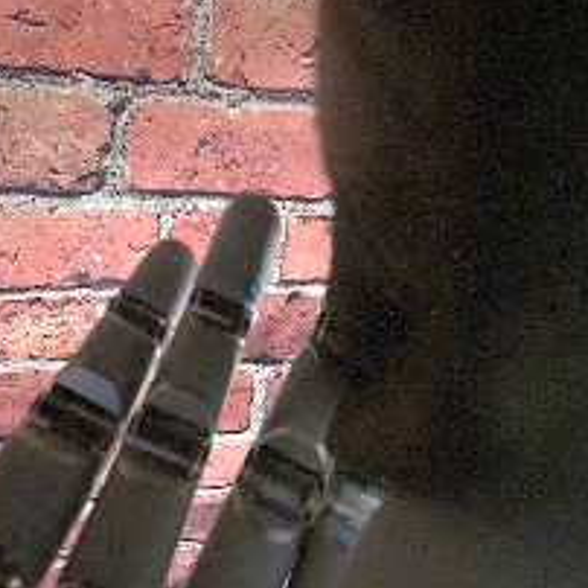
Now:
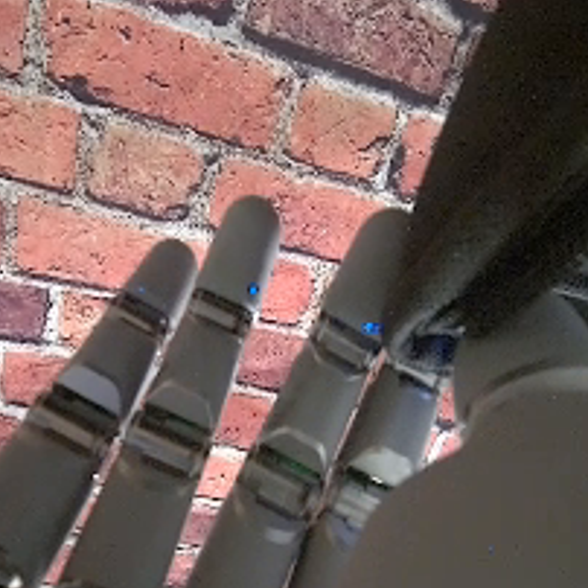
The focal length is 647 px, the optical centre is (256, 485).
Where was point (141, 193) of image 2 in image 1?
[41, 168]
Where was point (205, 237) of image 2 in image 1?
[133, 205]
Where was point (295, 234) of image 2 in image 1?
[241, 177]
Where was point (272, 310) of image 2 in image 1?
hidden
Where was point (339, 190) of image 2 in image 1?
[285, 112]
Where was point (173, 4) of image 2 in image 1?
out of view
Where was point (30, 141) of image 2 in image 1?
out of view
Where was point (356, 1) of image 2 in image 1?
out of view
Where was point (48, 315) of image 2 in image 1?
out of view
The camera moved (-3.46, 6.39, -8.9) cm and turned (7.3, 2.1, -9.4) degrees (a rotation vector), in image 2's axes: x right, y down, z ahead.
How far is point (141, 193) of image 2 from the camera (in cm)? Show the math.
Match in image 1: (41, 168)
Lens distortion: small, but non-square pixels can throw off triangulation
Estimated depth ≈ 54.6 cm
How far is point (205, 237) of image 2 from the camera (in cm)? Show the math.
Match in image 1: (133, 205)
Lens distortion: small, but non-square pixels can throw off triangulation
Estimated depth ≈ 57.6 cm
